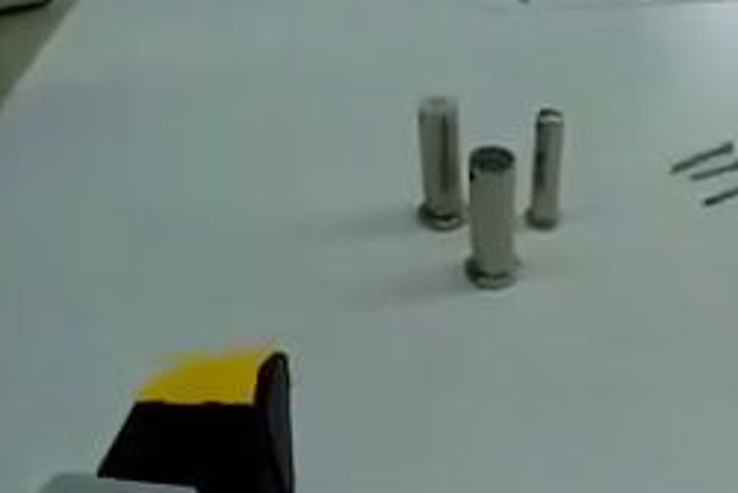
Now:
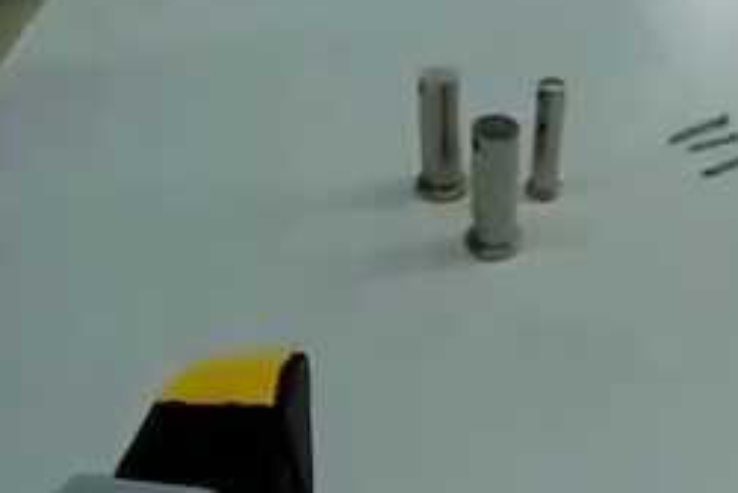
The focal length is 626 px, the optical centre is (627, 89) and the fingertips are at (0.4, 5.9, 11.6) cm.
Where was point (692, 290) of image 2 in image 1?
[691, 318]
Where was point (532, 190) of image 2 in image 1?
[532, 219]
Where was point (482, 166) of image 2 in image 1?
[478, 197]
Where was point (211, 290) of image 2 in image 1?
[212, 310]
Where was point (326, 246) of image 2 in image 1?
[327, 271]
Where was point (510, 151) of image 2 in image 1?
[505, 182]
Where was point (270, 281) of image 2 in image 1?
[271, 303]
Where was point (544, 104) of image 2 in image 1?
[542, 135]
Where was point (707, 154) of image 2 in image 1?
[709, 183]
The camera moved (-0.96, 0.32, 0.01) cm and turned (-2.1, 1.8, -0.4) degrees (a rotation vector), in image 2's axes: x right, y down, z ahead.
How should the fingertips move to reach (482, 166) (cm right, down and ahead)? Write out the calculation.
In image 1: (478, 197)
Lens distortion: small
Corrected for the turn = (478, 197) rotated by (2.1, -1.8, 0.4) degrees = (457, 173)
Parallax in x = 457 - 482 = -25 px
Pixels from centre = 457 - 627 = -170 px
Depth = (focal length · move right - pixels from centre · move ahead) / parallax = (626 · (-0.96) - (-170) · 0.01) / (-25) = (-600.96 - (-1.7)) / (-25) = -599.26 / (-25) = 24.0 cm
Right of the camera ≈ -5.7 cm
Down from the camera ≈ 3.1 cm
Offset = (right, down, depth) - fingertips = (-5.7, 3.1, 24.0) - (0.4, 5.9, 11.6) = (-6.1, -2.8, 12.4) cm
Would closing now pinch that exact spot? no
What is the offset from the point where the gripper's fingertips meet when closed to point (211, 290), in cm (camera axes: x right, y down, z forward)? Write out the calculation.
In image 1: (212, 310)
Lens distortion: too large to triangulate
Depth ≈ 21.6 cm
Right of the camera ≈ -18.0 cm
Down from the camera ≈ 8.7 cm
Offset = (right, down, depth) - fingertips = (-18.0, 8.7, 21.6) - (0.4, 5.9, 11.6) = (-18.4, 2.8, 10.0) cm
Would closing now pinch that exact spot? no
